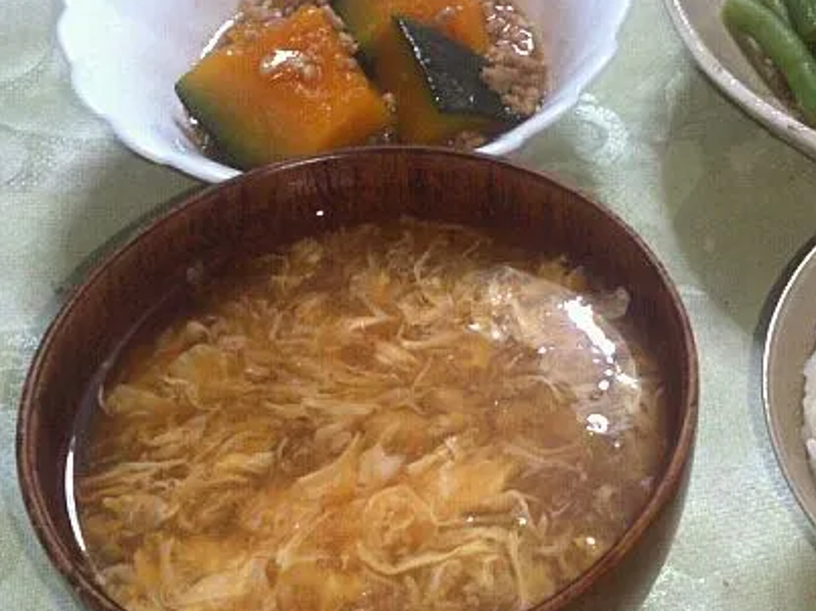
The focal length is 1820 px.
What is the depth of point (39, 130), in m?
0.423
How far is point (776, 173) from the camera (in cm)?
41.8
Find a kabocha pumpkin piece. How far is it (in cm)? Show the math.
Position in the image: (283, 92)
Endpoints: (181, 98), (376, 90)
Span in pixels = √((376 − 181)² + (98 − 90)²) = 195 px
Physical span ≈ 4.2 cm
Depth = focal length × physical span / span in pixels = 1820 × 4.2 / 195 = 39.2 cm
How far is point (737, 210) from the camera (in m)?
0.410
